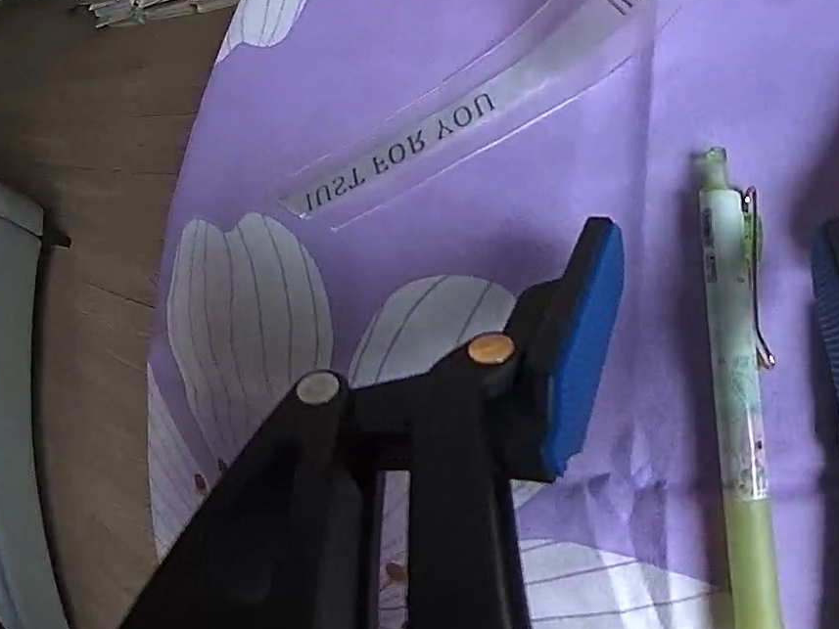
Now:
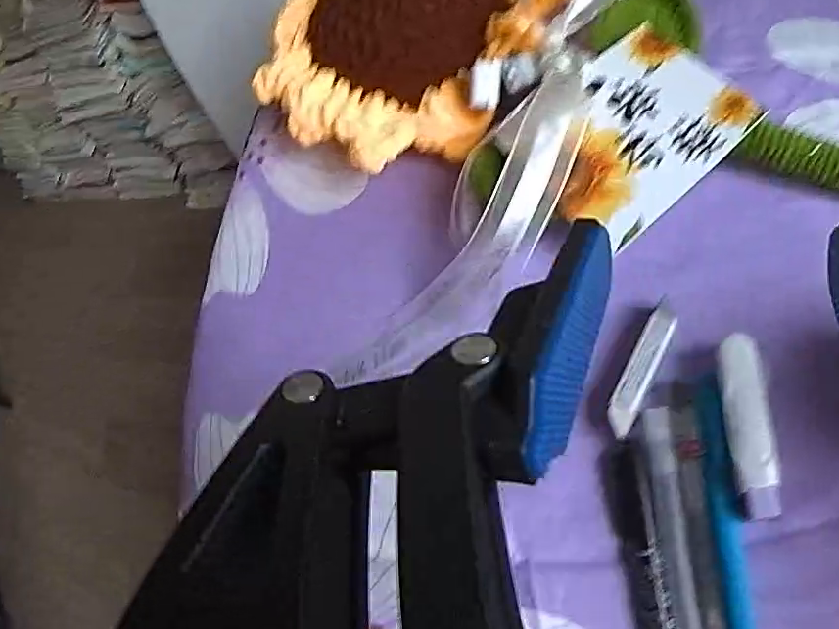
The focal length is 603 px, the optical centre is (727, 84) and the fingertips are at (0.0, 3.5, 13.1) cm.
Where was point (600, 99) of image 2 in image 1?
out of view
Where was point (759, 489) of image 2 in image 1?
out of view
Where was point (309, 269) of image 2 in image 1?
[367, 2]
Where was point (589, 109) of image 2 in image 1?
out of view
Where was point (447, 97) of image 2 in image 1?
out of view
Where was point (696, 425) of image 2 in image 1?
out of view
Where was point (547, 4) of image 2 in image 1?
out of view
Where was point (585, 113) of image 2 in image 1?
out of view
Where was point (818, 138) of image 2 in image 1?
out of view
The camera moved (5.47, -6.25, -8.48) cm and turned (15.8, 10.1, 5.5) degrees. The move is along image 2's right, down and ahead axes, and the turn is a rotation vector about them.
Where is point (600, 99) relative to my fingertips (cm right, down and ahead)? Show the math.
In image 1: out of view, so can't triangulate
Depth by eye: about 29.8 cm
Right of the camera = (x - centre x) * depth / focal length = (600 - 727) * 29.8 / 603 = -6.3 cm
Down from the camera = (y - centre y) * depth / focal length = (99 - 84) * 29.8 / 603 = 0.7 cm
Offset = (right, down, depth) - fingertips = (-6.3, 0.7, 29.8) - (0.0, 3.5, 13.1) = (-6.3, -2.8, 16.7) cm
Between the fingers? no
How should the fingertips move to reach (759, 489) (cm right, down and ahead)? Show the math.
In image 1: out of view, so can't triangulate
Depth by eye: about 18.1 cm
Right of the camera: about 1.1 cm
Down from the camera: about 14.6 cm
Offset = (right, down, depth) - fingertips = (1.1, 14.6, 18.1) - (0.0, 3.5, 13.1) = (1.1, 11.1, 5.0) cm
Between the fingers? no
